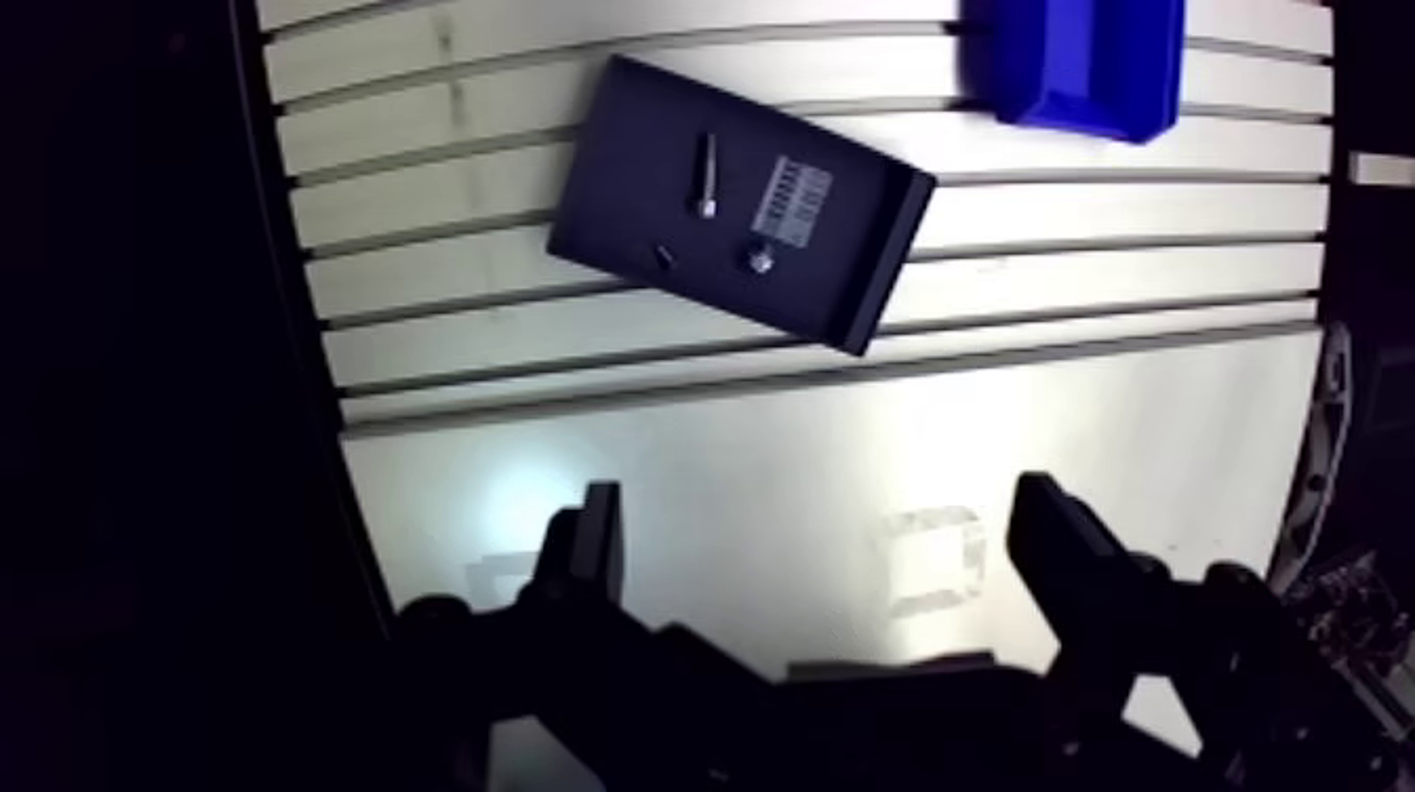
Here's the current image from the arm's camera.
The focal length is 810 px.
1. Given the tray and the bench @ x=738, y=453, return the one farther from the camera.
bench
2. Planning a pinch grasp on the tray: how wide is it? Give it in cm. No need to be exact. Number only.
13
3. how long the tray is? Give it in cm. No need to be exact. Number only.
21
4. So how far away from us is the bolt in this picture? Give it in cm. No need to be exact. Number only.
47
